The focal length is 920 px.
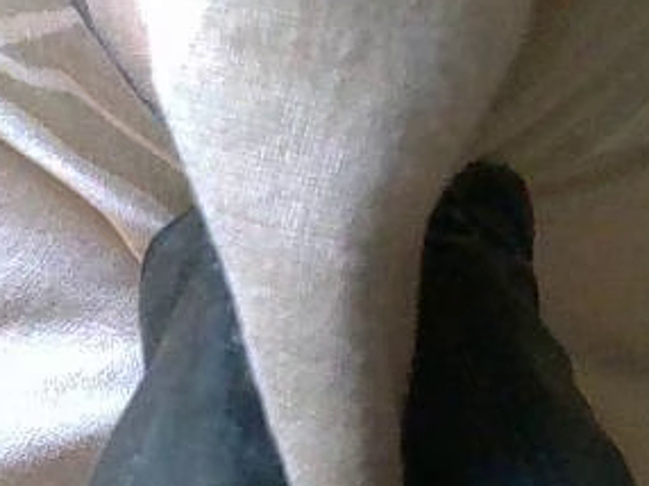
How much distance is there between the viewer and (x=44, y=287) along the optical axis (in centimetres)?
9.5

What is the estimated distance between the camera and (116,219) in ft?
0.300

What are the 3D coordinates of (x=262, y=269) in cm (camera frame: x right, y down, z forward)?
(-0.4, 0.2, 5.7)

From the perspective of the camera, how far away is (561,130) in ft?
0.290

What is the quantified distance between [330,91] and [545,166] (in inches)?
1.60

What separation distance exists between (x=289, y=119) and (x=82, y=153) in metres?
0.040

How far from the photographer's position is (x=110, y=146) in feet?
0.296

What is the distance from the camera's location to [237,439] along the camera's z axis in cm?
5.7

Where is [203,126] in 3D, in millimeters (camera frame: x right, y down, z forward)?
(-8, -7, 58)

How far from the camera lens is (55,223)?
0.095 m

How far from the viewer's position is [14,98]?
0.090 metres

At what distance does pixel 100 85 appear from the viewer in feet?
0.292

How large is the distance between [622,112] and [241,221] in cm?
4.9

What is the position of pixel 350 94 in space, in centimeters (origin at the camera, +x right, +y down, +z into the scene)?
(0.2, -0.9, 5.7)

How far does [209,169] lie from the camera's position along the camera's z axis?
0.058 m
